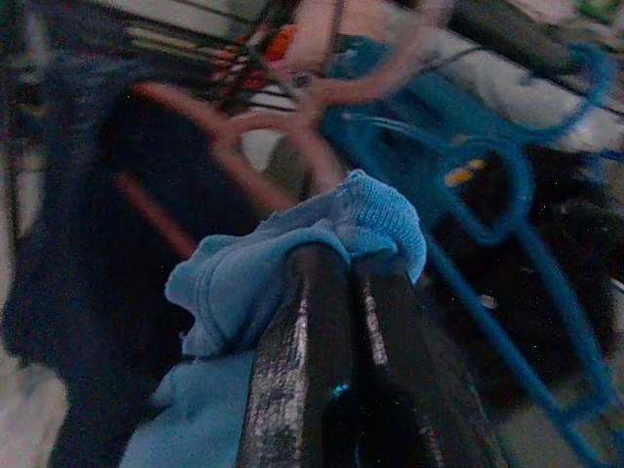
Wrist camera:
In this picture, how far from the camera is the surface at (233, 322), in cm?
about 10.9 centimetres
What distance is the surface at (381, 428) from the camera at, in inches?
about 2.4 inches
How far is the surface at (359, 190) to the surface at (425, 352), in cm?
about 4.6 centimetres
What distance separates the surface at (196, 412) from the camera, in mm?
about 113 millimetres
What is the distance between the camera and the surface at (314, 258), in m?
about 0.082 metres
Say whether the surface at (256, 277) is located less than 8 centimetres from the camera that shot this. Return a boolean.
false
